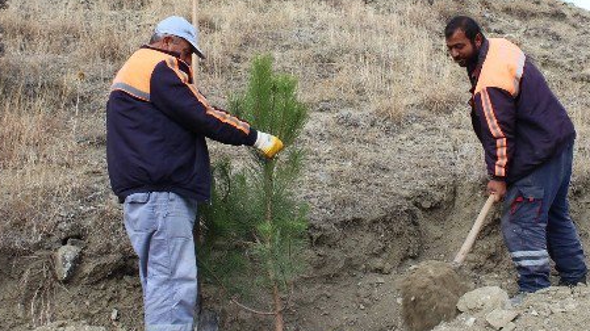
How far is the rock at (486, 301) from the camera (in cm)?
379.3
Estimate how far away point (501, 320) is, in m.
3.484
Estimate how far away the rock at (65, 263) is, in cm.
434.8
